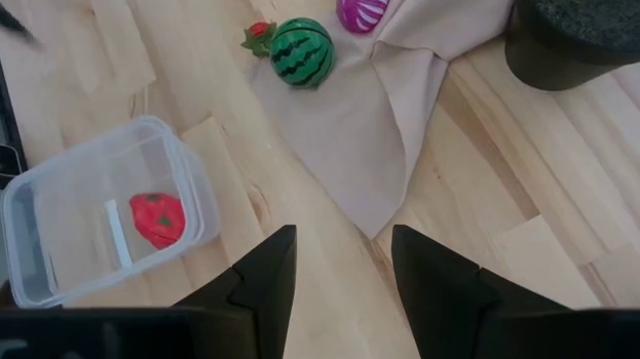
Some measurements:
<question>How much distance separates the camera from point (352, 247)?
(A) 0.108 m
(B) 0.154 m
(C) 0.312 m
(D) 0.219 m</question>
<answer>(C)</answer>
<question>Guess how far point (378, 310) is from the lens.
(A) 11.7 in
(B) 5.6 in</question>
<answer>(A)</answer>
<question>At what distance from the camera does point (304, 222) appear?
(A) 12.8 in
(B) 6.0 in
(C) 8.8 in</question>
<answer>(A)</answer>
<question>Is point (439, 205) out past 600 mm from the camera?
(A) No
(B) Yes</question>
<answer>(A)</answer>
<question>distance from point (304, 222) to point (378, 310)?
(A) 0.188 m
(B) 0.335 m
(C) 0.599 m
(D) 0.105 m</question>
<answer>(D)</answer>
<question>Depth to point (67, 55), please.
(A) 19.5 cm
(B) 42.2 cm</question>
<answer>(B)</answer>
